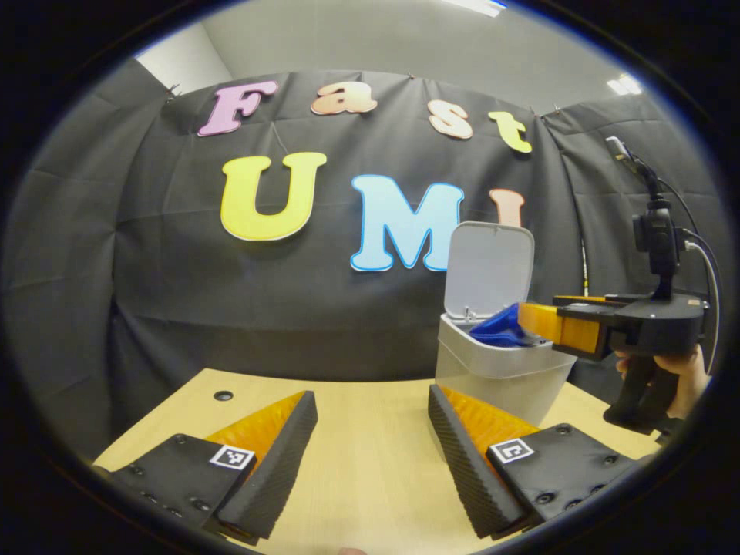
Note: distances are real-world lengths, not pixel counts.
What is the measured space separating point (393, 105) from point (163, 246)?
3.600 feet

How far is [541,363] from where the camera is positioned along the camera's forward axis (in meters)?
0.27

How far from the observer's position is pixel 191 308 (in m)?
0.68

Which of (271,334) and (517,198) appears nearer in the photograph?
(271,334)

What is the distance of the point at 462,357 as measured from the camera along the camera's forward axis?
0.33m

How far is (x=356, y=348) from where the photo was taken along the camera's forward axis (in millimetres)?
735

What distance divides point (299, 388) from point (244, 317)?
12.05 inches

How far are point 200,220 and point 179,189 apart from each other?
21.2cm

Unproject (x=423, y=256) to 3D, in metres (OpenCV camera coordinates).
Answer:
(0.173, -0.078, 0.776)

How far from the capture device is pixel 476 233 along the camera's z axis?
0.44 metres

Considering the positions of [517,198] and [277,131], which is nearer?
[277,131]

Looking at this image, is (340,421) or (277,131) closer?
(340,421)

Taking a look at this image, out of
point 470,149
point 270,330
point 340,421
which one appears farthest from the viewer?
point 470,149

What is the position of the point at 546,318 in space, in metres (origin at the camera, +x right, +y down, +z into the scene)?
(0.217, 0.055, 0.242)

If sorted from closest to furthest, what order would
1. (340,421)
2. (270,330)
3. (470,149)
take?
1. (340,421)
2. (270,330)
3. (470,149)

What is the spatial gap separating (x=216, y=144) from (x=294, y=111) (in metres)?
0.34

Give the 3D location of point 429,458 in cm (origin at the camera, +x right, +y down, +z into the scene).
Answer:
(12.0, 39.1, 34.1)

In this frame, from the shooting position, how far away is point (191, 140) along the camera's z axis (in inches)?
26.52

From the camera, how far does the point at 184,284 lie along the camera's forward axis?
681 millimetres

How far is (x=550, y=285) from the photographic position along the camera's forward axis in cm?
86.9

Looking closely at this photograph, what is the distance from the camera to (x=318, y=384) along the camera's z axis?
2.153 feet

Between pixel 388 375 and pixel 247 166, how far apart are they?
0.94 m

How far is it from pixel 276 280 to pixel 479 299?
571 mm
